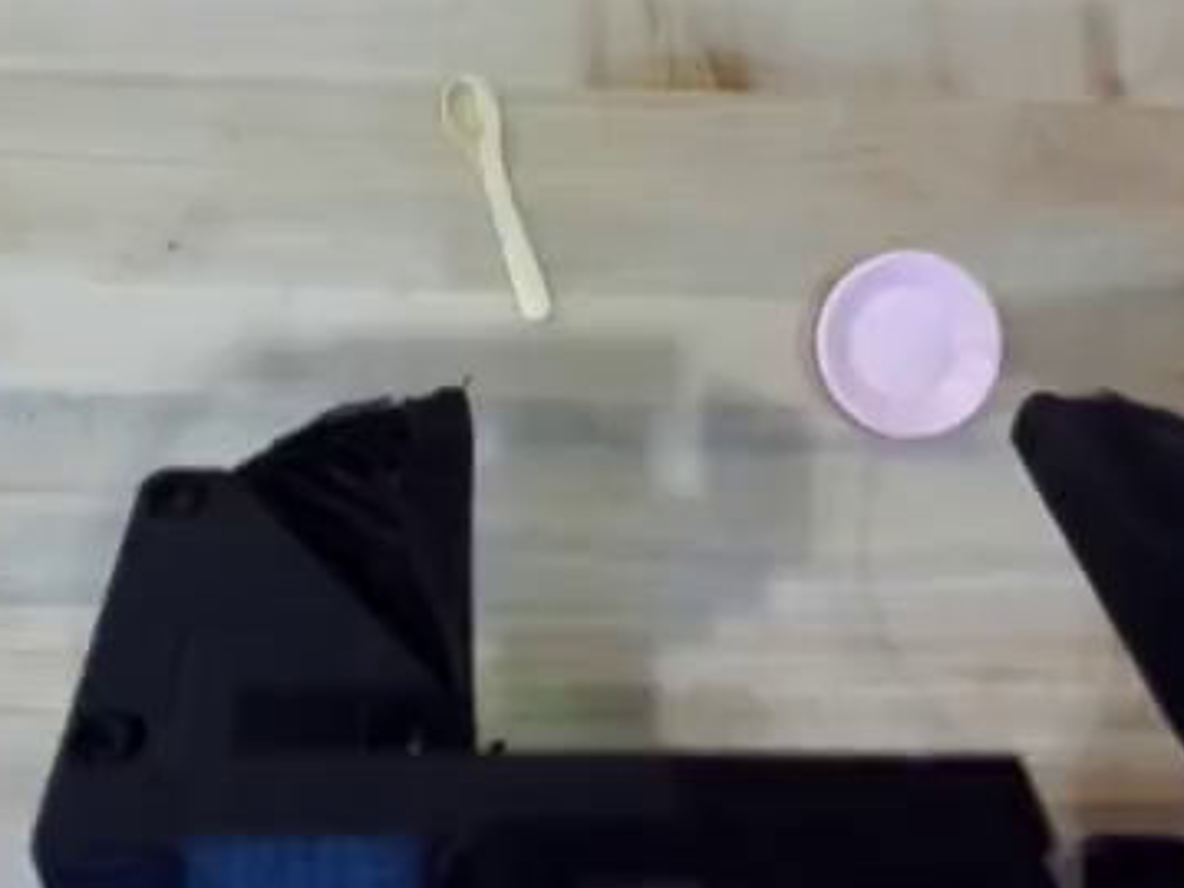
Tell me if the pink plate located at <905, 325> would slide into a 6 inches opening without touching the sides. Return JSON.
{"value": true}

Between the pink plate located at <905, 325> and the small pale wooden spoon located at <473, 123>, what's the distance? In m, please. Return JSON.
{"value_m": 0.205}

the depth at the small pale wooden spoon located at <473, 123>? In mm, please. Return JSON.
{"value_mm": 520}

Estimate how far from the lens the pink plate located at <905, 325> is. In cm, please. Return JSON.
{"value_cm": 51.5}

